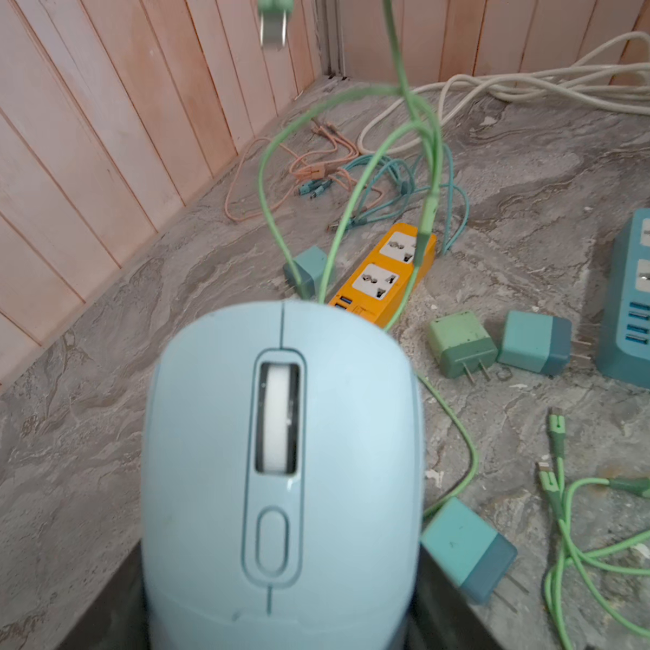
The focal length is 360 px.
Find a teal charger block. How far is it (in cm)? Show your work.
Location: (538, 337)
Edge pixels: (530, 371), (543, 314)
Apparent size = √((543 - 530)² + (371 - 314)²) = 58 px
Physical size ≈ 4.4 cm
Depth = focal length × physical size / apparent size = 360 × 4.4 / 58 = 27.3 cm
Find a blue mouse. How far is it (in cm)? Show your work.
Location: (281, 493)
Edge pixels: (141, 475), (422, 475)
Apparent size = 422 - 141 = 281 px
Physical size ≈ 5.2 cm
Depth = focal length × physical size / apparent size = 360 × 5.2 / 281 = 6.7 cm
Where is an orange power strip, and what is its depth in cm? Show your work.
Location: (368, 296)
Edge pixels: (365, 260), (404, 291)
Apparent size = √((404 - 365)² + (291 - 260)²) = 50 px
Physical size ≈ 5.0 cm
Depth = focal length × physical size / apparent size = 360 × 5.0 / 50 = 36.0 cm
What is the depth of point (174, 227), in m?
0.519
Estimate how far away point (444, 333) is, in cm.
30.9
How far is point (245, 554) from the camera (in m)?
0.060
